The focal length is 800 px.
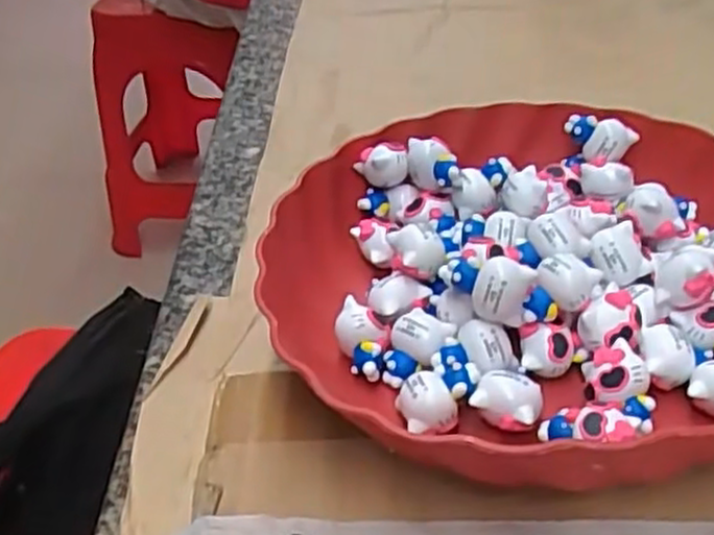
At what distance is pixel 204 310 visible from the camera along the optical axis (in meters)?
0.390

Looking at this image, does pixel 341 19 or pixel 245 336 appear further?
pixel 341 19

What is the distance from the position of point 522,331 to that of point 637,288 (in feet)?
0.185

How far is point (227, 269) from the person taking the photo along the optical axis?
1.366 ft

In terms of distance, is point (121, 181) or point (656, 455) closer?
point (656, 455)

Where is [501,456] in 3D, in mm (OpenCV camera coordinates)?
(44, 57, 242)

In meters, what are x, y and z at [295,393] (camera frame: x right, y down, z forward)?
(-0.025, 0.053, 0.336)

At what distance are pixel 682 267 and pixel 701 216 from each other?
88mm

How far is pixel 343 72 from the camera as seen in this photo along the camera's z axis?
579 mm

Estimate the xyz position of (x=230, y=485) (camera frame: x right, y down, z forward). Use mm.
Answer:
(-47, 81, 300)

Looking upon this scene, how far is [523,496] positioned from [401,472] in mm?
45

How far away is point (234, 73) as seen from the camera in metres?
0.611

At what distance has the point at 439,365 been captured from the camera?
1.034 feet

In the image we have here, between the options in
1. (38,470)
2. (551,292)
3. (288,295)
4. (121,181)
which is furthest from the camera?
(121,181)

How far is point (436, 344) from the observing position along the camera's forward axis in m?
0.325

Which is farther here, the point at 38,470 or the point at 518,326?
the point at 38,470

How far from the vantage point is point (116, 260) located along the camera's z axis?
193.2cm

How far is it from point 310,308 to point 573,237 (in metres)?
0.121

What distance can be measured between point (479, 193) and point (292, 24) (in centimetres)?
34.9

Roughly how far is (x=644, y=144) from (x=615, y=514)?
21.2 cm

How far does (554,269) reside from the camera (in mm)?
319

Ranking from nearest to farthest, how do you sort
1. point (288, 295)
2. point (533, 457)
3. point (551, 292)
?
point (533, 457) < point (551, 292) < point (288, 295)

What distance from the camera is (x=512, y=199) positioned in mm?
374
